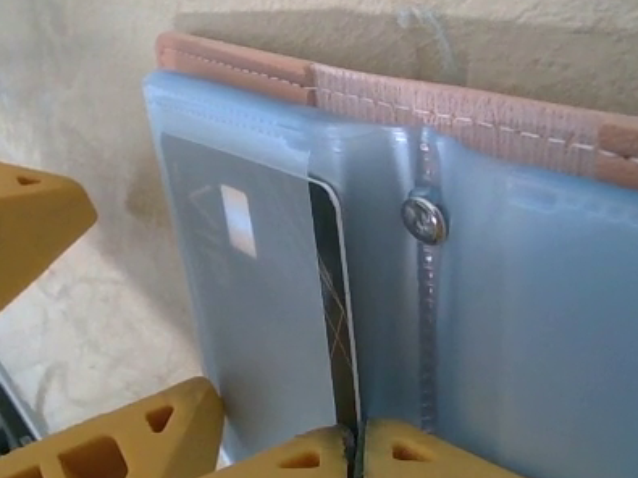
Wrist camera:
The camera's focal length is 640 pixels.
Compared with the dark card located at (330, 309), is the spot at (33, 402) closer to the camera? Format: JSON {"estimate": false}
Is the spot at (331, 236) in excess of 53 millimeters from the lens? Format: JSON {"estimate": true}
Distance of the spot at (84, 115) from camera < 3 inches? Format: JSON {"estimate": false}
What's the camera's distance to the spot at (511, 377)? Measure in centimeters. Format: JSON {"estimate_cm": 8.1}
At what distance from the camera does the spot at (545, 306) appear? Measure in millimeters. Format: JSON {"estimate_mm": 74}
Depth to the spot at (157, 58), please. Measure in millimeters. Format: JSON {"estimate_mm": 142}
